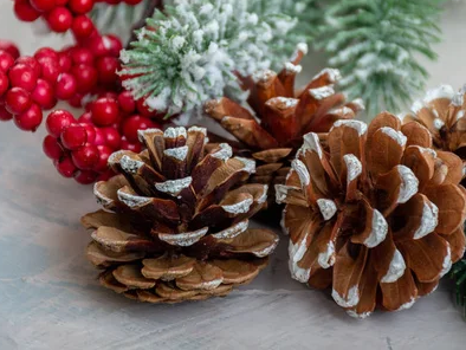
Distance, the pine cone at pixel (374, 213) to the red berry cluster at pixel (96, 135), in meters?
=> 0.094 meters
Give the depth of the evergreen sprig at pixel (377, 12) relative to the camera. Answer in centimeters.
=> 39.4 centimeters
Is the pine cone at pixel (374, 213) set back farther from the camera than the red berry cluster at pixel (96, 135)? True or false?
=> false
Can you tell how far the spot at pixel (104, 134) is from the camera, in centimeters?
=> 35.3 centimeters
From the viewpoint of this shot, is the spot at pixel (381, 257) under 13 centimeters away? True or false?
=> false
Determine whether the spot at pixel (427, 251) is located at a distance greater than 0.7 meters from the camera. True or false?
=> false
